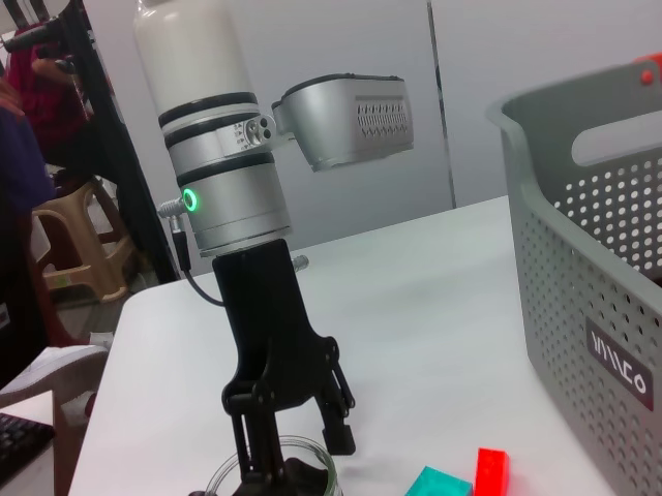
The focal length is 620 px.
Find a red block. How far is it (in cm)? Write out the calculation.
Position in the image: (492, 462)
Opposite edges: (477, 471), (508, 475)
Span in the image = √((508 - 477)² + (475 - 471)²) = 31 px
Physical span ≈ 1.7 cm
Distance from the camera = focal length × physical span / span in the image = 620 × 1.7 / 31 = 34.0 cm
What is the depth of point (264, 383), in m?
0.326
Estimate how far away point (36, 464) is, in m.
0.799
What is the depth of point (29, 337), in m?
0.840
